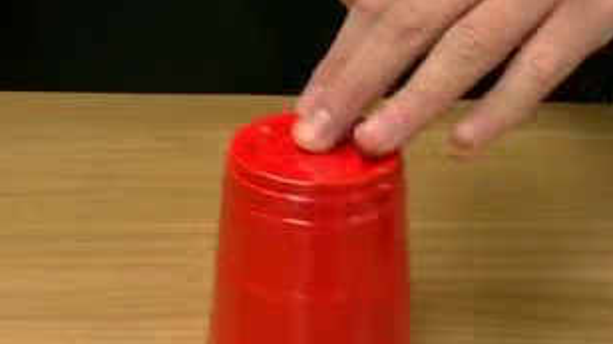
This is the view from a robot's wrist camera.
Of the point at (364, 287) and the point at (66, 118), the point at (364, 287) is higher.
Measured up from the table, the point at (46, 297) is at 0.000 meters.
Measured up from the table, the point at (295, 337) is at 0.061 meters.
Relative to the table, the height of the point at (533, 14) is 0.158 meters.
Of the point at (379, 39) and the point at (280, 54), the point at (379, 39) is higher.
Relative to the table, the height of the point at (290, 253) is 0.092 meters.
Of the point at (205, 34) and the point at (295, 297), the point at (205, 34) is lower.
